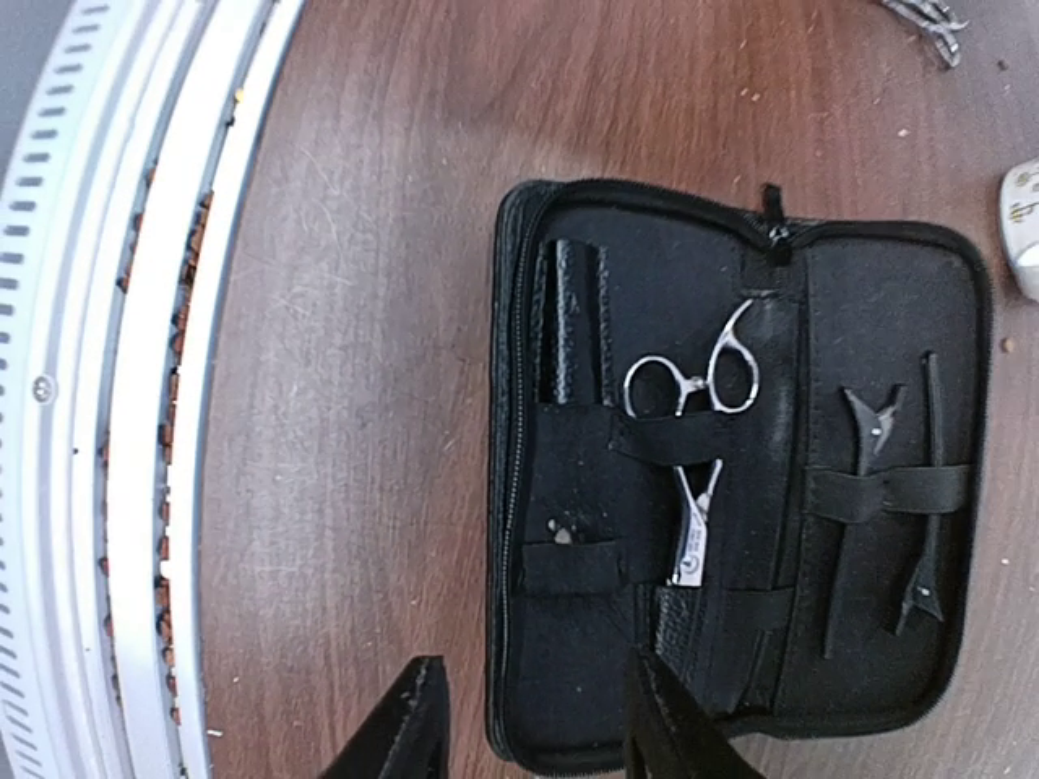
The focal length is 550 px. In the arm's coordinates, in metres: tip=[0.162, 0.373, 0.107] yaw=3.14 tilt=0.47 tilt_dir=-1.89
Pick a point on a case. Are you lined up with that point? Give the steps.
Case: pixel (877, 291)
Where the gripper would land: (494, 558)
Offset right in the picture ≈ 0.153 m
Offset up in the picture ≈ 0.093 m
Picture right, in the arm's axes = (cos(yaw), sin(yaw)) = (cos(3.14), sin(3.14)) = (-1.000, 0.002)
Picture up, in the arm's axes = (-sin(yaw), cos(yaw)) = (-0.002, -1.000)
Move = offset right * picture right + offset up * picture up = 0.153 * (-1.000, 0.002) + 0.093 * (-0.002, -1.000) = (-0.153, -0.093) m
Target = tip + move = (0.162, 0.373) + (-0.153, -0.093) = (0.009, 0.280) m
Distance to move = sqrt((-0.153)^2 + (-0.093)^2) = 0.179 m
Lined up (within 0.02 m)? 0.179 >= 0.02, so no
